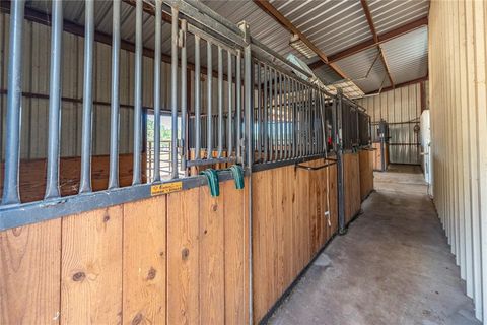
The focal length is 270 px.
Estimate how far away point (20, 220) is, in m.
1.266
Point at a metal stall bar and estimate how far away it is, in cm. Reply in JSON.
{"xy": [175, 92], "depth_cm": 159.3}
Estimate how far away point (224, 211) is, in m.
1.828
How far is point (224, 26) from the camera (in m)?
1.812
